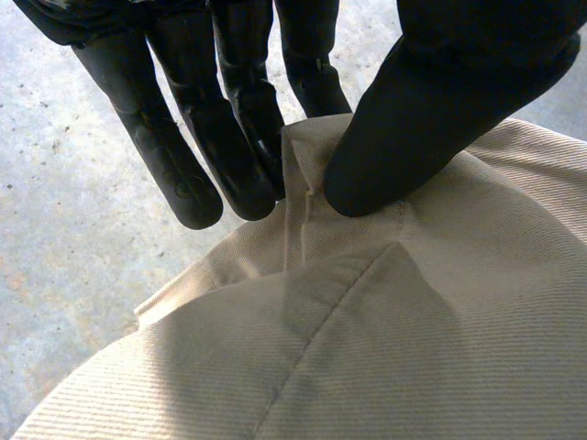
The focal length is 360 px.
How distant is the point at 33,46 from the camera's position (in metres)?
0.703

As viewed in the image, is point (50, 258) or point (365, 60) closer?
point (50, 258)

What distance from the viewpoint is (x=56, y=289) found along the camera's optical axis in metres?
0.611

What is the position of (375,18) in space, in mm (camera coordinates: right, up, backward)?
(202, 509, -888)

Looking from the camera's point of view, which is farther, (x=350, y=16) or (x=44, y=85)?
(x=350, y=16)

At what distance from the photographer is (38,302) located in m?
0.600

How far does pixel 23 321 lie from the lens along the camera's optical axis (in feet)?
1.930

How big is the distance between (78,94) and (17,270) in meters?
0.350

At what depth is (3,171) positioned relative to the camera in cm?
63.5

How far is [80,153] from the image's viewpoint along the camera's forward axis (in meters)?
0.674

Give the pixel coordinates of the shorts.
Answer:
(367,331)

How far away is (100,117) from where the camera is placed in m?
0.699

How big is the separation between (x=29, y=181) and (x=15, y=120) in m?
0.123

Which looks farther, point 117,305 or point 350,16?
point 350,16

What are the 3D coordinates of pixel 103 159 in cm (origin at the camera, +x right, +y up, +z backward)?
(-36.4, 12.2, -68.2)

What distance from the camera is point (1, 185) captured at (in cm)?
62.9

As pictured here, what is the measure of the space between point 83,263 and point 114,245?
0.058m

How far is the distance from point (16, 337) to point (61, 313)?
72 mm
